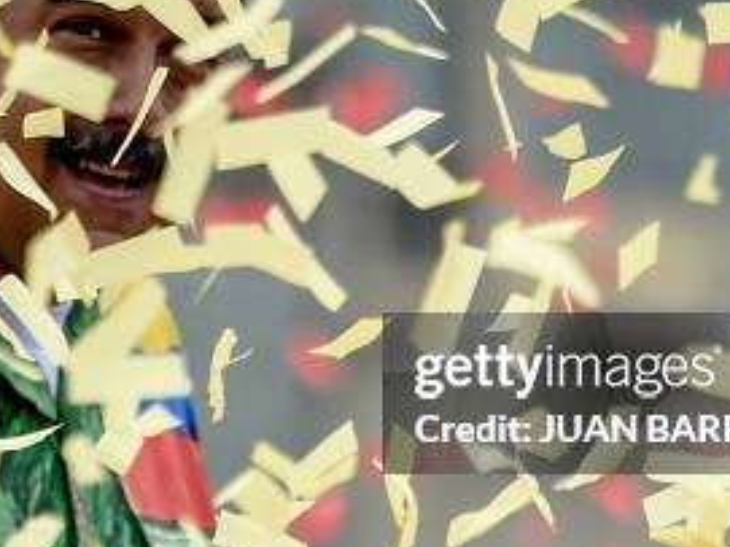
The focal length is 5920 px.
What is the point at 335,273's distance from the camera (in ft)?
41.7

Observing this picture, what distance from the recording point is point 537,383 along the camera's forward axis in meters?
8.52

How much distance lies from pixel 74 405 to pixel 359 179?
347 inches

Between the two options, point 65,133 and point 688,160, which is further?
point 688,160

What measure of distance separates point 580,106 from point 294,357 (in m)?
2.63

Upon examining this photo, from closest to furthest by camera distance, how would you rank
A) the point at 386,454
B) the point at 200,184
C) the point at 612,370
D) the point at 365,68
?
the point at 200,184 → the point at 386,454 → the point at 612,370 → the point at 365,68

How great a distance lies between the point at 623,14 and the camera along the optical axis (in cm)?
1555

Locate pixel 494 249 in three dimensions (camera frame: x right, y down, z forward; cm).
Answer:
(9, -2, 428)

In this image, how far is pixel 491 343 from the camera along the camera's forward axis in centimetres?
985

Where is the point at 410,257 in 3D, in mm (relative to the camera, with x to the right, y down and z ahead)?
(101, -36, 13060)

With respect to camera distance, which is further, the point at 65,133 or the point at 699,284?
the point at 699,284

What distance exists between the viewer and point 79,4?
4.31m

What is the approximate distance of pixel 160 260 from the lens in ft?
14.1

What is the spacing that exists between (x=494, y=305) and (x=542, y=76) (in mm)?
7383

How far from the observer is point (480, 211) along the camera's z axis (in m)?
13.5

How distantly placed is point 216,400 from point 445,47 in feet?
30.5

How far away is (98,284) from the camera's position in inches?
170

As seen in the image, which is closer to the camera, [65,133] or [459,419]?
[65,133]

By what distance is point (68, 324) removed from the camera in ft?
15.4

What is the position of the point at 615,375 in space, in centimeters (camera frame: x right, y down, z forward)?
(37, 15, 864)

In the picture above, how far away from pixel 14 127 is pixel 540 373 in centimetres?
429

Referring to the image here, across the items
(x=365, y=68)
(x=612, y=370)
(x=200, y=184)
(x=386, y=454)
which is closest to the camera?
(x=200, y=184)

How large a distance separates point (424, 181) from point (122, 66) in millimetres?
236
